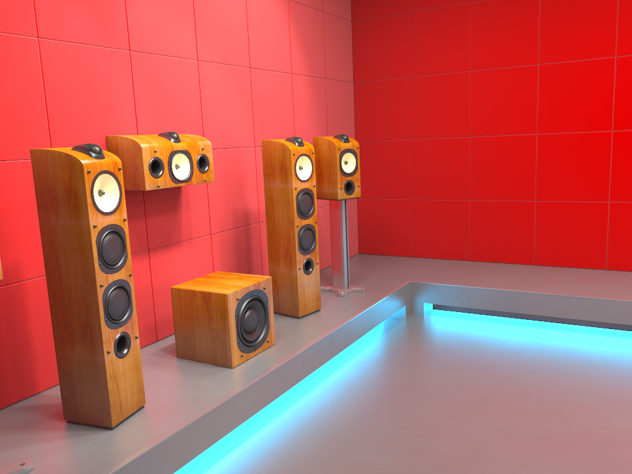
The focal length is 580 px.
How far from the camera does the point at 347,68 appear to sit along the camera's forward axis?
4.87 m

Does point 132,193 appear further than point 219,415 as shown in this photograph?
Yes

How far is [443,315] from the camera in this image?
13.6 ft

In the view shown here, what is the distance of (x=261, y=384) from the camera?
8.45ft

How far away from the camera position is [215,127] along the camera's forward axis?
11.3 ft

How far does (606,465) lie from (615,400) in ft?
2.03

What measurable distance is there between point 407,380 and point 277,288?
932mm

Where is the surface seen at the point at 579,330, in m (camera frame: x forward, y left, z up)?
(3.73, -1.70, -0.60)

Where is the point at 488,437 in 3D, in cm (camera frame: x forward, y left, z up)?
(247, -74, -85)

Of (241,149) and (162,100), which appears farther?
(241,149)

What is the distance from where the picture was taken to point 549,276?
413cm

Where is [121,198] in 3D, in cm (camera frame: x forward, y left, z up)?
(216, 73, 14)

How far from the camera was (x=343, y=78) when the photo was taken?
4811 mm

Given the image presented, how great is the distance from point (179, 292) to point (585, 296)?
247 centimetres

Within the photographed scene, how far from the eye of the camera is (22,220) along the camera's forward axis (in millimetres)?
2396

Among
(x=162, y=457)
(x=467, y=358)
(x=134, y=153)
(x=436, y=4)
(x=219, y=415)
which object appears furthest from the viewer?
(x=436, y=4)

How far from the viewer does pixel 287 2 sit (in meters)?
4.04

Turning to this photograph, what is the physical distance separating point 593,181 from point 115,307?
3486 mm

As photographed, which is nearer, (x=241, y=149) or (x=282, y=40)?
(x=241, y=149)

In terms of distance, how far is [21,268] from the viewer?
2401 mm

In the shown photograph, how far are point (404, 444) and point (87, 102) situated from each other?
6.78 ft

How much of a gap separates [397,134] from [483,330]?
186cm

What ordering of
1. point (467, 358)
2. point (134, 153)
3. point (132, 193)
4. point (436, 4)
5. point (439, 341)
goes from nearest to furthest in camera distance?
point (134, 153)
point (132, 193)
point (467, 358)
point (439, 341)
point (436, 4)
